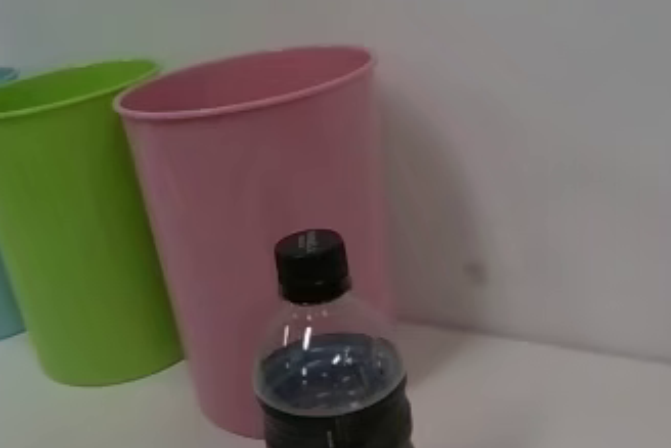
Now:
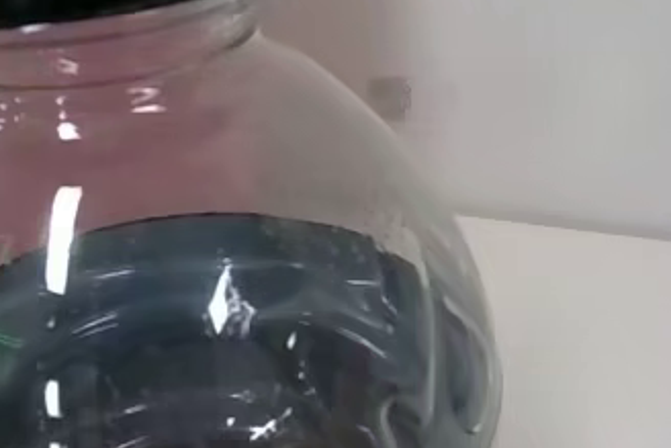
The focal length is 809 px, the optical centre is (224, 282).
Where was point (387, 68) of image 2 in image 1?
[473, 259]
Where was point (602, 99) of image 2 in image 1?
[587, 281]
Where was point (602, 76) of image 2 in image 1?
[585, 269]
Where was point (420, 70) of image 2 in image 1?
[490, 261]
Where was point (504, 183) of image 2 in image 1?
[541, 323]
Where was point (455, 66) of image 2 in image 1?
[508, 260]
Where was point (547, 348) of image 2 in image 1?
[542, 410]
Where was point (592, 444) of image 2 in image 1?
out of view
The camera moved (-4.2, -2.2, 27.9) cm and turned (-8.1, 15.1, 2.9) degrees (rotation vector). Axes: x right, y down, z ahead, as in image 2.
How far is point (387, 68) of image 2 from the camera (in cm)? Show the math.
Match in image 1: (473, 259)
Lens distortion: small
Corrected for the turn = (473, 259) rotated by (8.1, -15.1, -2.9) degrees = (250, 139)
Disparity in x = 250 - 387 = -137 px
Pixels from centre = 250 - 224 = 26 px
Depth = (focal length × move right - pixels from centre × move ahead) / disparity = (809 × (-4.2) - 26 × 27.9) / (-137) = (-3397.8 - 725.4) / (-137) = -4123.2 / (-137) = 30.1 cm
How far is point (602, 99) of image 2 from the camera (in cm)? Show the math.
Match in image 1: (587, 281)
Lens distortion: small
Corrected for the turn = (587, 281) rotated by (8.1, -15.1, -2.9) degrees = (352, 158)
Disparity in x = 352 - 602 = -250 px
Pixels from centre = 352 - 224 = 128 px
Depth = (focal length × move right - pixels from centre × move ahead) / disparity = (809 × (-4.2) - 128 × 27.9) / (-250) = (-3397.8 - 3571.2) / (-250) = -6969 / (-250) = 27.9 cm
